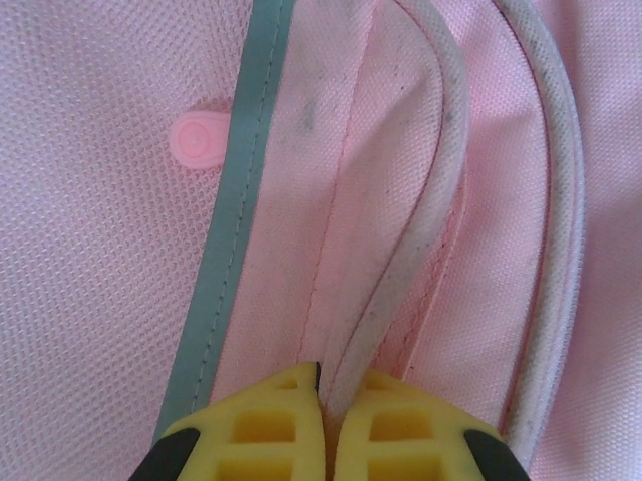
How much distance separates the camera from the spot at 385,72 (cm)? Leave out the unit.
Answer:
8.3
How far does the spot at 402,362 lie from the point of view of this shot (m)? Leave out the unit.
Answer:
0.088
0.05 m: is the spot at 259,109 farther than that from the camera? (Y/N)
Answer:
Y
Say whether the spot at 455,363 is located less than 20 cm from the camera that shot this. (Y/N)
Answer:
Y
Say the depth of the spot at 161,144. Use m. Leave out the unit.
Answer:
0.092
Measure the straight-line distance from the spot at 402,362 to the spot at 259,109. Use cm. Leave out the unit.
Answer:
6.6
